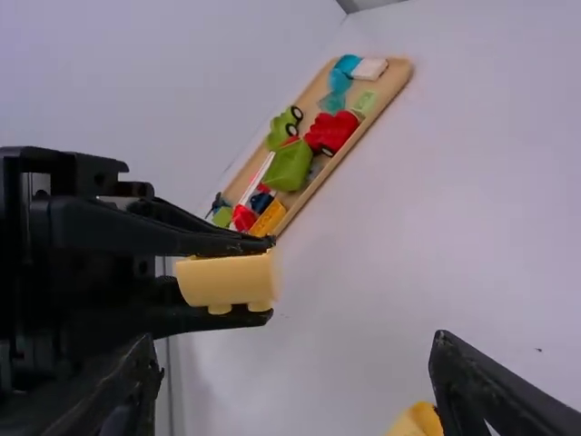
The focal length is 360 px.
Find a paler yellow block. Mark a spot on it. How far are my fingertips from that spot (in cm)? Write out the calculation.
Where the fingertips would meet: at (294, 352), depth ≈ 9.5 cm
Paler yellow block: at (216, 283), depth ≈ 13.3 cm
Forward = object depth - fingertip depth = 13.3 - 9.5 = 3.8 cm
Right of the fingertips ≈ -2.9 cm
Down from the fingertips ≈ -1.2 cm
Total distance = sqrt(forward^2 + right^2 + down^2) = sqrt(3.8^2 + (-2.9)^2 + (-1.2)^2) = 4.9 cm
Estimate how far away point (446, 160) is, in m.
0.343
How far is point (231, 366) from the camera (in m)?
0.419
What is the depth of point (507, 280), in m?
0.243
